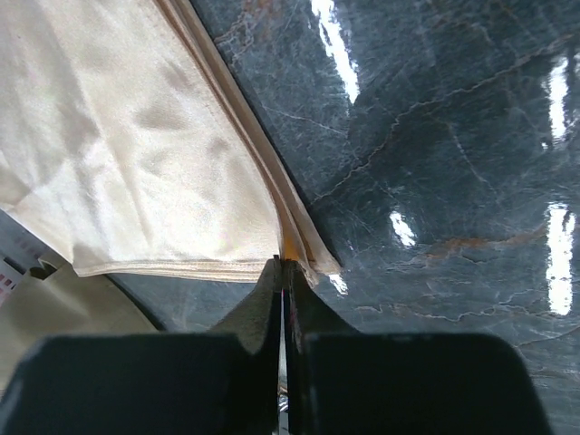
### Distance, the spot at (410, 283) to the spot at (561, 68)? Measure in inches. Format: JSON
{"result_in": 3.7}

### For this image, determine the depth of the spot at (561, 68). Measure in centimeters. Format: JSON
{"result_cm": 7.6}

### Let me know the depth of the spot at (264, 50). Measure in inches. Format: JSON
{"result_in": 4.0}

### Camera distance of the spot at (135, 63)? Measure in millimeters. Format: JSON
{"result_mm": 121}

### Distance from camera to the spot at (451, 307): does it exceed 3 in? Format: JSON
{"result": true}

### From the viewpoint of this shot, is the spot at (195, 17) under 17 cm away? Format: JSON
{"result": true}

